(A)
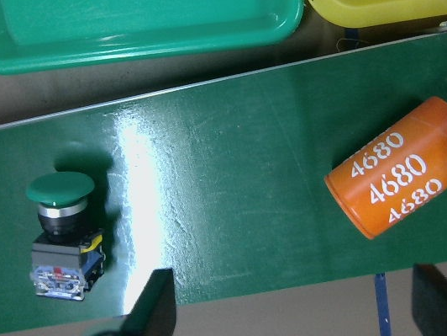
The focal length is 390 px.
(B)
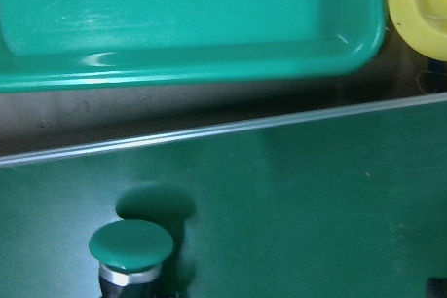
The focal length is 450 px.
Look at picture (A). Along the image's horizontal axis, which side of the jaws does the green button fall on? left
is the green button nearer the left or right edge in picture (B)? left
